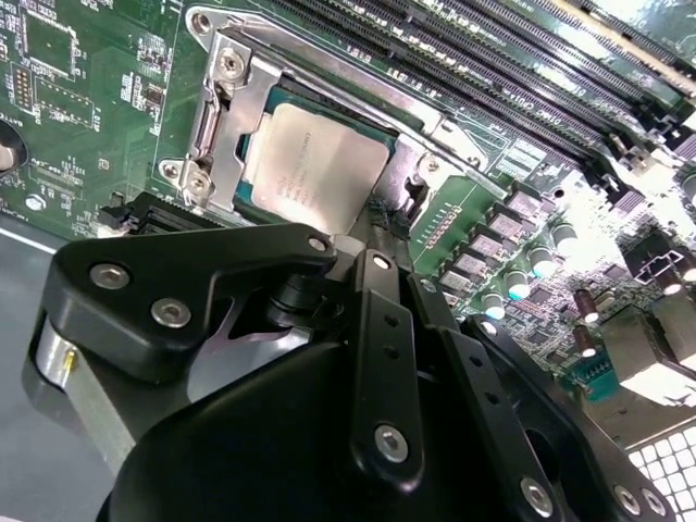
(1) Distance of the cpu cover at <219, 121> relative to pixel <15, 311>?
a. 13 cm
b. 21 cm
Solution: a. 13 cm
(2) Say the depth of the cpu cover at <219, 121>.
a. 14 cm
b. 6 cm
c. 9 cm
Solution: a. 14 cm
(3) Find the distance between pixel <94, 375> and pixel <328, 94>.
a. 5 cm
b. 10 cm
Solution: b. 10 cm
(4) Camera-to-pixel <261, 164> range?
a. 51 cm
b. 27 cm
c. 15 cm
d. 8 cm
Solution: c. 15 cm
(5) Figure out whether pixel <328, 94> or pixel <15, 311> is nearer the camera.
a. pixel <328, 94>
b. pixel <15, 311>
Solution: a. pixel <328, 94>
